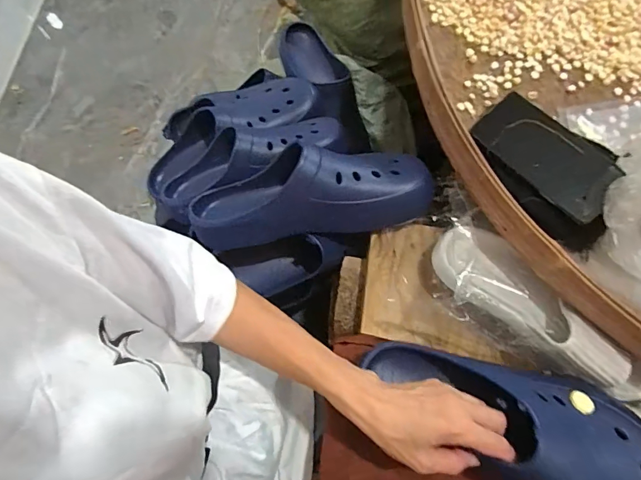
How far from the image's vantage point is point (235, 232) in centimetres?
51.3

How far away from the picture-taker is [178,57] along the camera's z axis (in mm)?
1603

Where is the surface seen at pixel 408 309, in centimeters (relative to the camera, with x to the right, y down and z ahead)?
(10.5, 8.3, 49.1)

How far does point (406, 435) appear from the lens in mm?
345

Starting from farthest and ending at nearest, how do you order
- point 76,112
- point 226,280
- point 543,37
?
point 76,112
point 543,37
point 226,280

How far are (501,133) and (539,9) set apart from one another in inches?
8.88

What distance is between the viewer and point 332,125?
0.591m

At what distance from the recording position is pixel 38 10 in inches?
69.01

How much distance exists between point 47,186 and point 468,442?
0.344 meters

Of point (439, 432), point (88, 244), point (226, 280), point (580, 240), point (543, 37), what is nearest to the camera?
point (88, 244)

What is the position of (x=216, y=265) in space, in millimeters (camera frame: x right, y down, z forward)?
(-99, 25, 414)

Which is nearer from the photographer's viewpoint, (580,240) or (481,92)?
(580,240)

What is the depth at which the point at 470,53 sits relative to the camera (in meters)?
0.568

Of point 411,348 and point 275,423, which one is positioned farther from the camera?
point 275,423

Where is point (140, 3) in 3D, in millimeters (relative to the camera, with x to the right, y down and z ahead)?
(-695, -920, 1747)

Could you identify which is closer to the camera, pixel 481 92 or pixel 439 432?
pixel 439 432

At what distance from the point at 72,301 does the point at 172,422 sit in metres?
0.101

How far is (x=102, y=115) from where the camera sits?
1.526 metres

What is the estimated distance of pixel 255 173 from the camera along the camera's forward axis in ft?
1.849

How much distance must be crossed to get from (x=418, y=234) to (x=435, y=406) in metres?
0.232

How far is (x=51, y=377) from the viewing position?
22.5cm

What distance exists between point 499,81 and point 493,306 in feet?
1.031

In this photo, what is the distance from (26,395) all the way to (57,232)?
0.090 metres
